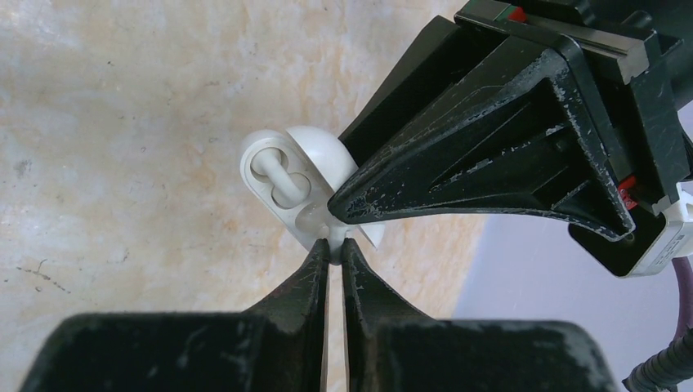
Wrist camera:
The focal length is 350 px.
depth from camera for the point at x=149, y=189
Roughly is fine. roughly 9 inches
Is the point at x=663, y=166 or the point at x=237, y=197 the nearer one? the point at x=663, y=166
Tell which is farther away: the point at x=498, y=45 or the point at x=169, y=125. the point at x=169, y=125
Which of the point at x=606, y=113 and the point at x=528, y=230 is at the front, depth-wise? the point at x=606, y=113
